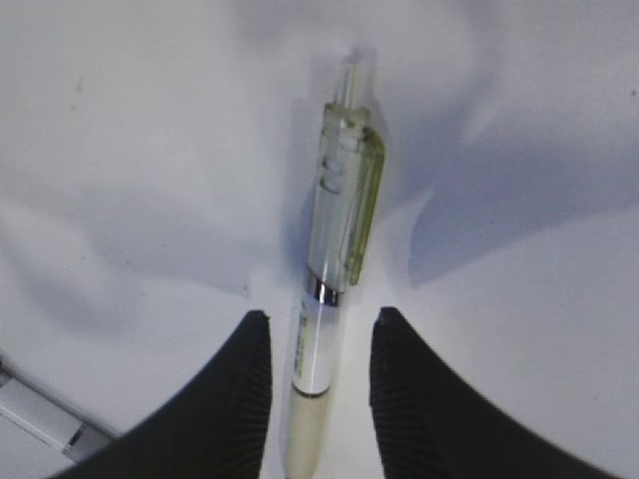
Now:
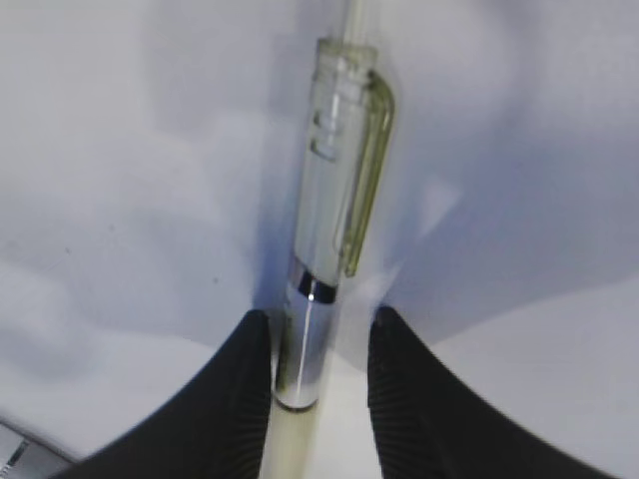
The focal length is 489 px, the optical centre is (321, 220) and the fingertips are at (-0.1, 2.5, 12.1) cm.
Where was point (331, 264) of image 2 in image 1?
[338, 274]
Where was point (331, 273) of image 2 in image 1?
[338, 282]
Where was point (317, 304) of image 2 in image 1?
[326, 307]
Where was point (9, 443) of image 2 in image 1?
[70, 427]
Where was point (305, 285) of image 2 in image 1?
[317, 291]
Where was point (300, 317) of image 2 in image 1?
[313, 317]
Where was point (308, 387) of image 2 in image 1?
[321, 372]
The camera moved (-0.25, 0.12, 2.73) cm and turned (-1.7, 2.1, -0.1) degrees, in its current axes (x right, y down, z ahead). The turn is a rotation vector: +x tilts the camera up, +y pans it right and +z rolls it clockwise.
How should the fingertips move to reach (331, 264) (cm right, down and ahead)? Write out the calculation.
Match in image 1: (338, 274)
Lens distortion: small
Without the rotation = (338, 274) rotated by (1.7, -2.1, 0.1) degrees = (320, 259)
Shift in x = 320 - 331 = -11 px
Pixels from centre = 320 - 321 = -1 px
Depth = (focal length * move right - pixels from centre * move ahead) / shift = (489 * (-0.25) - (-1) * 2.73) / (-11) = (-122.25 - (-2.73)) / (-11) = -119.52 / (-11) = 10.9 cm
Right of the camera = (x - centre x) * depth / focal length = (331 - 321) * 10.9 / 489 = 0.2 cm
Down from the camera = (y - centre y) * depth / focal length = (264 - 220) * 10.9 / 489 = 1.0 cm
Offset = (right, down, depth) - fingertips = (0.2, 1.0, 10.9) - (-0.1, 2.5, 12.1) = (0.3, -1.5, -1.2) cm
Between the fingers? no
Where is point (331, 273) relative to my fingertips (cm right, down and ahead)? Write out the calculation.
Match in image 1: (338, 282)
Lens distortion: small
Without the rotation = (338, 282) rotated by (1.7, -2.1, 0.1) degrees = (320, 267)
Shift in x = 320 - 331 = -11 px
Pixels from centre = 320 - 321 = -1 px
Depth = (focal length * move right - pixels from centre * move ahead) / shift = (489 * (-0.25) - (-1) * 2.73) / (-11) = (-122.25 - (-2.73)) / (-11) = -119.52 / (-11) = 10.9 cm
Right of the camera = (x - centre x) * depth / focal length = (331 - 321) * 10.9 / 489 = 0.2 cm
Down from the camera = (y - centre y) * depth / focal length = (273 - 220) * 10.9 / 489 = 1.2 cm
Offset = (right, down, depth) - fingertips = (0.2, 1.2, 10.9) - (-0.1, 2.5, 12.1) = (0.3, -1.3, -1.2) cm
Between the fingers? maybe
